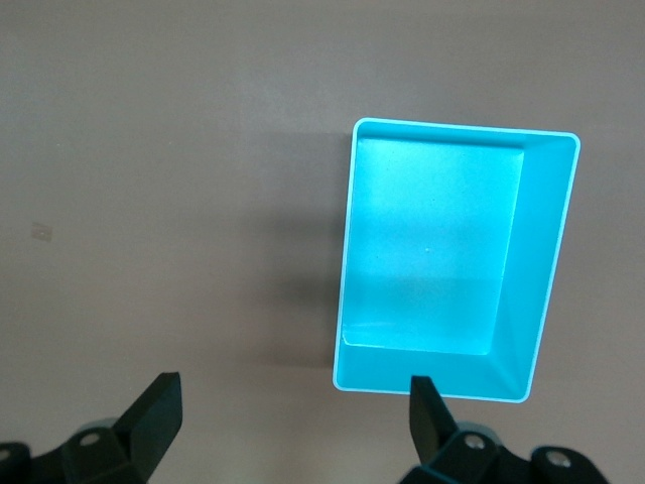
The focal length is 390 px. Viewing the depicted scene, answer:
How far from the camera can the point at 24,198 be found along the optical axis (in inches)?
21.22

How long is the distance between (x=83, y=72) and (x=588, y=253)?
72.0 centimetres

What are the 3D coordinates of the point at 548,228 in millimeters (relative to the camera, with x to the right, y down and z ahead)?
(258, -17, 446)

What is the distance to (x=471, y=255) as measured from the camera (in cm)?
53.8

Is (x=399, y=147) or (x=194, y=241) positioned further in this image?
(x=194, y=241)

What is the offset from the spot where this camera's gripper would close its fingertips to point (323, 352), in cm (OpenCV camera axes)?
(0.8, 10.1, 41.2)

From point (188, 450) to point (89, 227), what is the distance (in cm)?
37.8

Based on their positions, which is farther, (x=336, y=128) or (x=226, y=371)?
(x=226, y=371)

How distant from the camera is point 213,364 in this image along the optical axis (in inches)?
23.03

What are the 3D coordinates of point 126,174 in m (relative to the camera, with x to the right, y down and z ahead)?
(-0.271, -0.094, 0.529)

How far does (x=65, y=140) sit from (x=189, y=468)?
1.738ft

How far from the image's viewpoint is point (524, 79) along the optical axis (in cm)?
49.2

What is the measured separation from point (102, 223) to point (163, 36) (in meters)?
0.263

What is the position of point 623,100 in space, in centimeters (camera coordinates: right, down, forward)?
(38.1, -18.3, 49.4)

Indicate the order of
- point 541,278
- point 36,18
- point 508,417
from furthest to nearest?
point 508,417 > point 36,18 > point 541,278

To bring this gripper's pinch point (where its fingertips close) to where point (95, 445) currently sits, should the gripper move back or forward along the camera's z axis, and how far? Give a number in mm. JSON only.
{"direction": "back", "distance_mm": 61}

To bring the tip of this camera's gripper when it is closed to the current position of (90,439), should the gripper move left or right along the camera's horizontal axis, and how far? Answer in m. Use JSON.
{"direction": "left", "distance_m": 0.053}

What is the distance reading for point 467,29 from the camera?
481mm

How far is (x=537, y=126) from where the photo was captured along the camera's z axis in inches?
19.80

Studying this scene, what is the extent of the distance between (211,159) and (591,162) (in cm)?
50.5

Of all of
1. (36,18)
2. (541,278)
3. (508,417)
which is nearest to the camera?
(541,278)

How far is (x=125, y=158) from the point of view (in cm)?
52.5

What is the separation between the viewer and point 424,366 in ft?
1.743

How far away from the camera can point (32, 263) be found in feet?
1.833

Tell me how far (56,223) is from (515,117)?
2.103 ft

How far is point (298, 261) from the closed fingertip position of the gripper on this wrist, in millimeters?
387
